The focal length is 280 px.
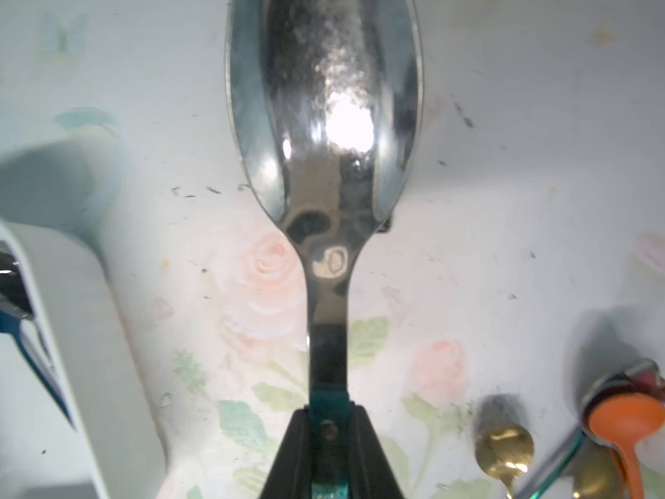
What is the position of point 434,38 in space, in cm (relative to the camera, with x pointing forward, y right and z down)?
(21.3, 7.5, -14.5)

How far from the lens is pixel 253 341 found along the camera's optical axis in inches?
8.69

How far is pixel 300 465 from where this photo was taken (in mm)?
66

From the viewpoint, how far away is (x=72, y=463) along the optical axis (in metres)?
0.227

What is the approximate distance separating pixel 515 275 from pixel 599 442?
0.413 feet

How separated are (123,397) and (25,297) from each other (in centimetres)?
10.6

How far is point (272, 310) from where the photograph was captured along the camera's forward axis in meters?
0.220

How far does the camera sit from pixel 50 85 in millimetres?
224

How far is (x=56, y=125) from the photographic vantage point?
0.225 meters

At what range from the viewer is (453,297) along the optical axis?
8.46 inches

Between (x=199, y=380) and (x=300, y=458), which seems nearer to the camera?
(x=300, y=458)

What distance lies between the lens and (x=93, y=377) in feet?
0.573

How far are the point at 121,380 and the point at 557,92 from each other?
0.373 metres

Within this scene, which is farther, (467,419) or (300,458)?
(467,419)

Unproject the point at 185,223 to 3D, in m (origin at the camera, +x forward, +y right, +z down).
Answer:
(0.221, -0.119, -0.020)

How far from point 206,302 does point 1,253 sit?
0.495 ft

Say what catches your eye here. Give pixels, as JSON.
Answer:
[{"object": "teal-handled spoon", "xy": [325, 107]}]
